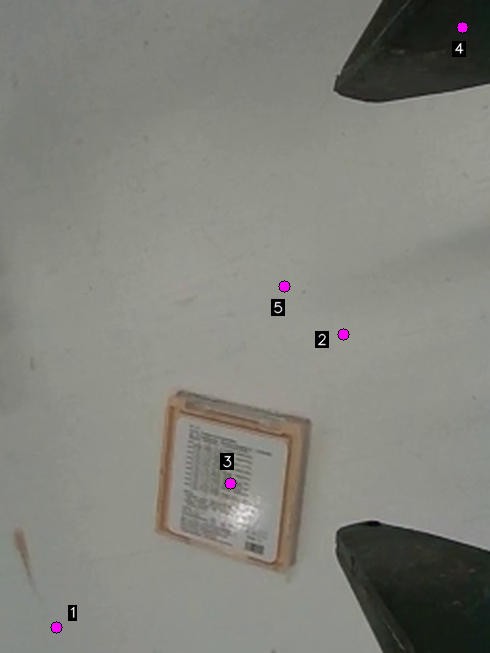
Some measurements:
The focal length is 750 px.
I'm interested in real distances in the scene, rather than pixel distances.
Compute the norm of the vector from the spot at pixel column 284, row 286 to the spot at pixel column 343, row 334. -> 3.5 cm.
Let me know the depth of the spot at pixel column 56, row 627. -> 42.5 cm.
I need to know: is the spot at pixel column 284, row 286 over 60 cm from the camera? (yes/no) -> No.
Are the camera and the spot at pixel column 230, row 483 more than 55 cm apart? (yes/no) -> No.
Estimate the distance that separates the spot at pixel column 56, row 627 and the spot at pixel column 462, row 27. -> 40.4 cm.
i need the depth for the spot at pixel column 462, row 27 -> 10.7 cm.
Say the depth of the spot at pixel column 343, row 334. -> 33.3 cm.
